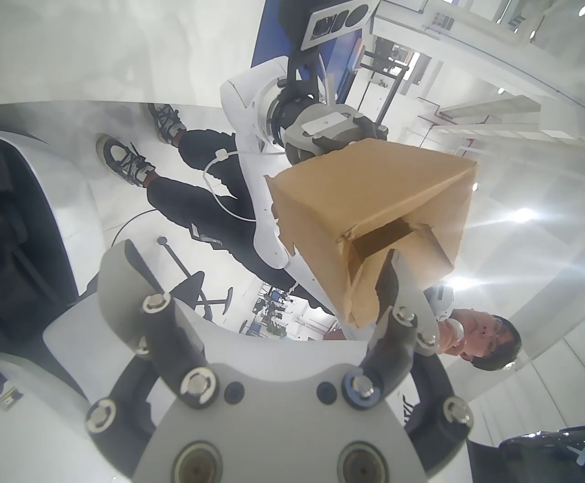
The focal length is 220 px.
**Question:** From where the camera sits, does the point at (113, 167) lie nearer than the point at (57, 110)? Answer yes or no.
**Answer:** no

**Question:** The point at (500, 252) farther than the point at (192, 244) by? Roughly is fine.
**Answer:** 2684 mm

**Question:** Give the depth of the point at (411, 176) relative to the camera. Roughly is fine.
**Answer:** 120 mm

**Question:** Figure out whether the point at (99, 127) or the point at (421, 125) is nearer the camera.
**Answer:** the point at (99, 127)

